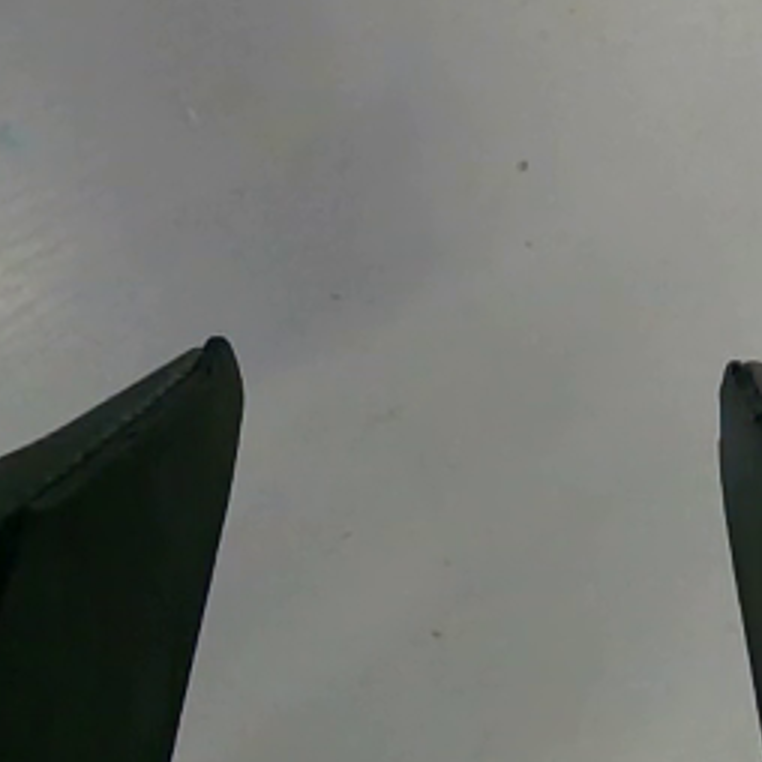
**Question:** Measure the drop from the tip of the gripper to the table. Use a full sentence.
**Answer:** To bring its tips level with the table, the hand must descend 14.3cm.

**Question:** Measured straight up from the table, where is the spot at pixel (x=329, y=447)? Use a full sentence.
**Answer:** Relative to the table, the height of the spot at pixel (x=329, y=447) is 0.0cm.

